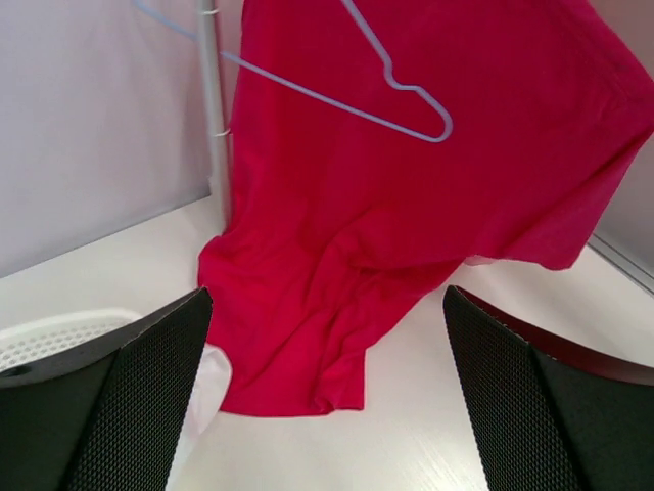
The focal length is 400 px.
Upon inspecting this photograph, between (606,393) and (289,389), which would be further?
(289,389)

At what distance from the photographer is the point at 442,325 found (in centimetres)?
59.6

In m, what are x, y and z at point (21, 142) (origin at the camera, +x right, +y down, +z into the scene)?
(-0.397, -0.136, 0.509)

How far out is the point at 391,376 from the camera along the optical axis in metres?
0.543

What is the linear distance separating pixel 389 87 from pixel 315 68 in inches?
3.89

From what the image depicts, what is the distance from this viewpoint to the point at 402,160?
0.486 metres

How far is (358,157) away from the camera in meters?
0.522

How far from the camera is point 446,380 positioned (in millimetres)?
544

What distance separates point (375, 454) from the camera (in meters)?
0.482

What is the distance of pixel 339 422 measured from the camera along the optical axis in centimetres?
50.1

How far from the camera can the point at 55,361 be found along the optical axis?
0.084m

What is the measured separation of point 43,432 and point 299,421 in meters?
0.473

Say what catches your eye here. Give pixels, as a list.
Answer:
- pale blue hanger (327, 97)

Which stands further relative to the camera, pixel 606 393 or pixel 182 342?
pixel 182 342

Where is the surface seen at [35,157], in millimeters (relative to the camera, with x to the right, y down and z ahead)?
(-396, -123, 529)

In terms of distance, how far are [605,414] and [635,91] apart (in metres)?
0.346

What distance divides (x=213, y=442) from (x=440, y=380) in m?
0.305

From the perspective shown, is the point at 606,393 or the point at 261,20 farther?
the point at 261,20
